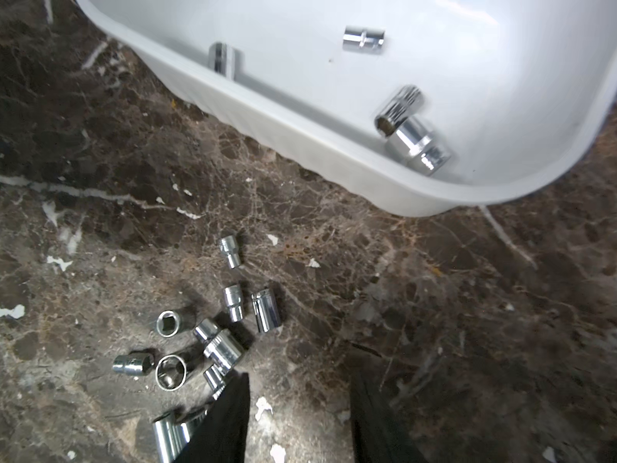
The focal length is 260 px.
Query: Seen from the camera, which is farther off, pixel <228, 308> or pixel <141, 188>? Reply in plain English.
Result: Out of pixel <228, 308> and pixel <141, 188>, the one further from the camera is pixel <141, 188>.
Query: Distance of pixel <1, 272> from the lens? Reply in plain English.
Result: Looking through the camera, pixel <1, 272> is about 6.4 inches away.
Query: Checking: how far is pixel <93, 311> from my camera right now? Reply in plain English.
Result: Seen from the camera, pixel <93, 311> lies at a depth of 6.2 inches.
Query: Is the gap between the camera and pixel <589, 197> smaller than 4.4 inches? (Y/N)
Result: N.
Query: Tell me how far into the scene pixel <54, 330> sits, measured from the camera. Reply in plain English.
Result: The distance from the camera to pixel <54, 330> is 6.1 inches.
Query: What depth does the camera see pixel <221, 240> at? Reply in plain English.
Result: Pixel <221, 240> sits 5.9 inches from the camera.
